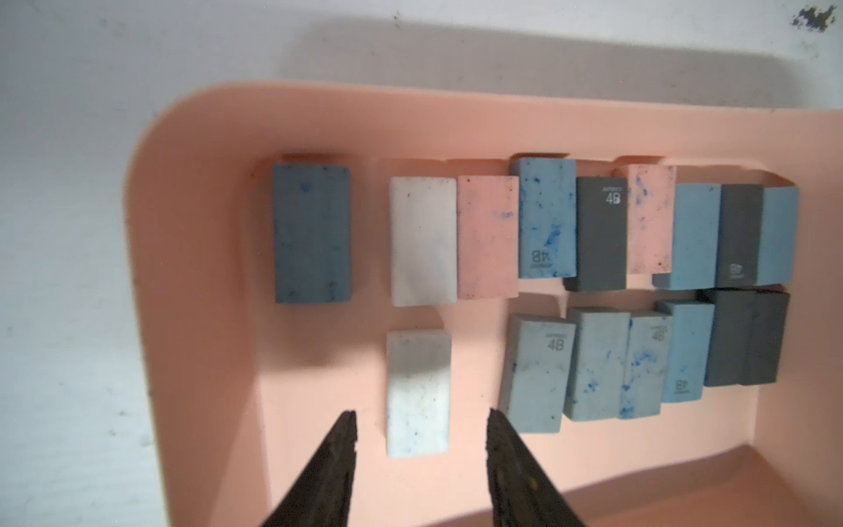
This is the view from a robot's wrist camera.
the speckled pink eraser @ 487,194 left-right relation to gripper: Right
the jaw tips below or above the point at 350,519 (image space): Above
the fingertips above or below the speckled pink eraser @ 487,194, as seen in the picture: Below
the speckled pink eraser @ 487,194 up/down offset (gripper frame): Up by 5.7 centimetres
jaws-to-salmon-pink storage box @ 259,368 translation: Left by 6.0 centimetres / up by 0.4 centimetres / forward by 1.9 centimetres
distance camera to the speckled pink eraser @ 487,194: 11.2 centimetres
